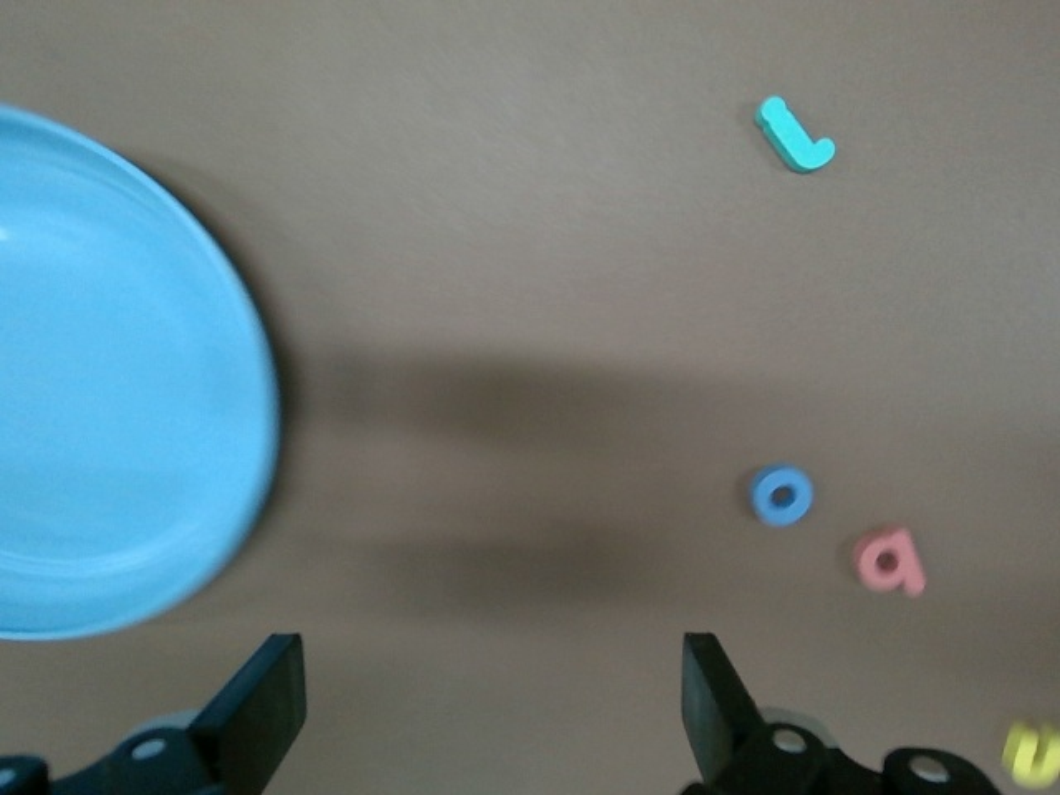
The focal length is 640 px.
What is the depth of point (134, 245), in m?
0.239
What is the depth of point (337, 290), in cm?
25.3
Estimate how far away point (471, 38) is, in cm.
23.6
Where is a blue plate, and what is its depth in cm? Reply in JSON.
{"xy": [141, 413], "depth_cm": 25.5}
